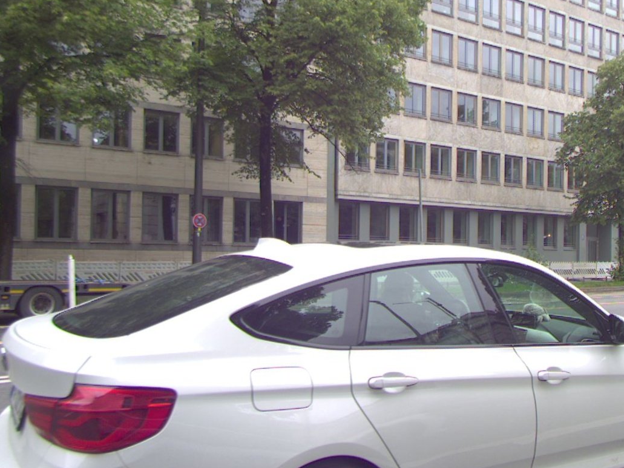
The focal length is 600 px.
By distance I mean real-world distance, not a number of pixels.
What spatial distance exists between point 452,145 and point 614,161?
28.3 ft

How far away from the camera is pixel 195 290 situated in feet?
9.15

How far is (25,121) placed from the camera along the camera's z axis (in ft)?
75.9

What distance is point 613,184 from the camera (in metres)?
31.7

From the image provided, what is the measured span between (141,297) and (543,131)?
1483 inches

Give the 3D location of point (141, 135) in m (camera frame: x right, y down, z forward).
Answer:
(-6.96, -3.89, 25.22)

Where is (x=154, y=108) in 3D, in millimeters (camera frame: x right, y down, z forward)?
(-6509, -5003, 25445)

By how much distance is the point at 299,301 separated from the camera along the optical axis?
244 cm

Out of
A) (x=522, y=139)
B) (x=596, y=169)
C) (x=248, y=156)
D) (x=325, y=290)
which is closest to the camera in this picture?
(x=325, y=290)

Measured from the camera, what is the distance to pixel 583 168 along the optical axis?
33217mm

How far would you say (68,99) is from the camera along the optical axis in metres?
13.2

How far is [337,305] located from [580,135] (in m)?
32.5

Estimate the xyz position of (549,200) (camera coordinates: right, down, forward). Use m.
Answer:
(14.90, -2.05, 36.37)

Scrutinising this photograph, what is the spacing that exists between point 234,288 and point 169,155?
2349 cm

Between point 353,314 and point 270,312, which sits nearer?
point 353,314

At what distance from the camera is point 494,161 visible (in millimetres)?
34289

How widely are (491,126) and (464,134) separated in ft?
7.39

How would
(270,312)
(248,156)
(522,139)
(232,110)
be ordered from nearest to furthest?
(270,312)
(232,110)
(248,156)
(522,139)

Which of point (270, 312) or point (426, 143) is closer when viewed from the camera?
point (270, 312)

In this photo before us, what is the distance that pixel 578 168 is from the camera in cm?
3269

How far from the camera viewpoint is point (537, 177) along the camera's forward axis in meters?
36.0

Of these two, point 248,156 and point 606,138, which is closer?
point 248,156

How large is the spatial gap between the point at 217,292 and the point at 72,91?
37.7 feet
